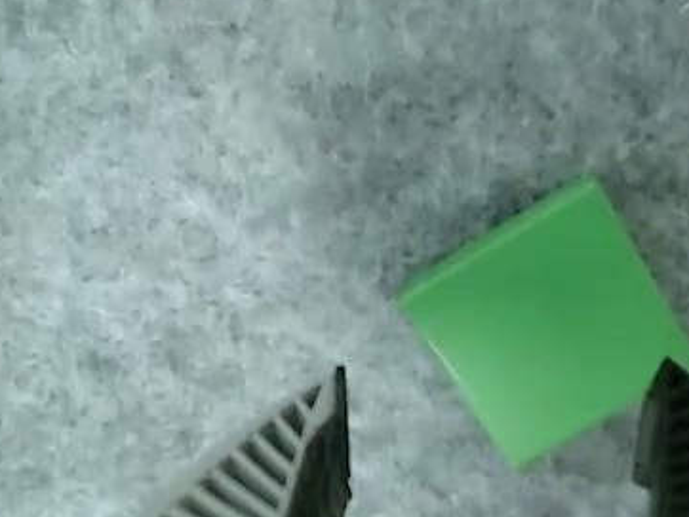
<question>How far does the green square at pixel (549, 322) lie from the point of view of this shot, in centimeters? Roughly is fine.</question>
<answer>approx. 13cm</answer>
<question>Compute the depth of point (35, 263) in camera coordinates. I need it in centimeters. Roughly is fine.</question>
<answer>approx. 14cm</answer>
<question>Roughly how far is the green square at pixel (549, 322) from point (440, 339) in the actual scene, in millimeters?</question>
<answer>approx. 17mm</answer>
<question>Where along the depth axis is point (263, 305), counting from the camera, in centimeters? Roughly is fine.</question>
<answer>approx. 14cm</answer>
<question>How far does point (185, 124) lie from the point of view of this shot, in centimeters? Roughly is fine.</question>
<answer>approx. 14cm</answer>
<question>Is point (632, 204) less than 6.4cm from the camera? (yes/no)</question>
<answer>no</answer>
